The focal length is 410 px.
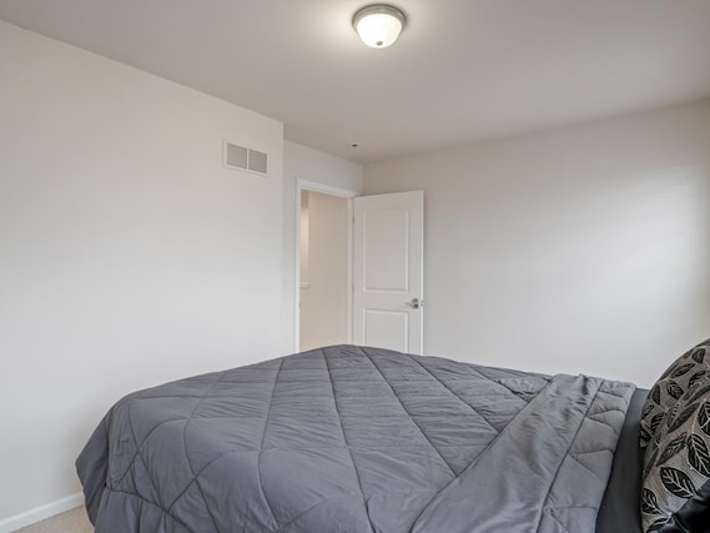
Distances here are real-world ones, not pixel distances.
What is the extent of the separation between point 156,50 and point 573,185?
3.06 m

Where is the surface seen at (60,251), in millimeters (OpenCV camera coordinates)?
(-1540, -79, 2210)

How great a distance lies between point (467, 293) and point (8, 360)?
3270mm

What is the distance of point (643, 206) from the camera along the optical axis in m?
2.97

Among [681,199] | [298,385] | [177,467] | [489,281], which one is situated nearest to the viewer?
[177,467]

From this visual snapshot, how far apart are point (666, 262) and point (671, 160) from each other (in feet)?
2.39

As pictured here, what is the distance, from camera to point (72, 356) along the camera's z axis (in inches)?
88.9

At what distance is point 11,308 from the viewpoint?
2.06m

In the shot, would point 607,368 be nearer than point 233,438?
No

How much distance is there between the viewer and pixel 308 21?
1.96 metres

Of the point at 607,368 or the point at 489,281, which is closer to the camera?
the point at 607,368

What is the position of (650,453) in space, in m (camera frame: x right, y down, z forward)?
(0.74, 0.47, 1.00)

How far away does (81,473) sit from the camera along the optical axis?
1744 millimetres

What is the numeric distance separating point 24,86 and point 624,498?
2919 mm

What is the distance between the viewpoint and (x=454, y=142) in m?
3.77

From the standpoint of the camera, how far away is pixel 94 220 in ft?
7.66

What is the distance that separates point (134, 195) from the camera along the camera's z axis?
2.50m

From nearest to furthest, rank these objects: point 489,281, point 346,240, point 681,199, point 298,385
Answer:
point 298,385
point 681,199
point 489,281
point 346,240

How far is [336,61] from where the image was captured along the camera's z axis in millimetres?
2333

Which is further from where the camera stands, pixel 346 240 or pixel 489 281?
pixel 346 240

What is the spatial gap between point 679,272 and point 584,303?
2.14ft

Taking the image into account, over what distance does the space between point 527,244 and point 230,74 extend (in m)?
2.64

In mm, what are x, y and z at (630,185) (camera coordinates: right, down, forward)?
(2067, -607, 3018)
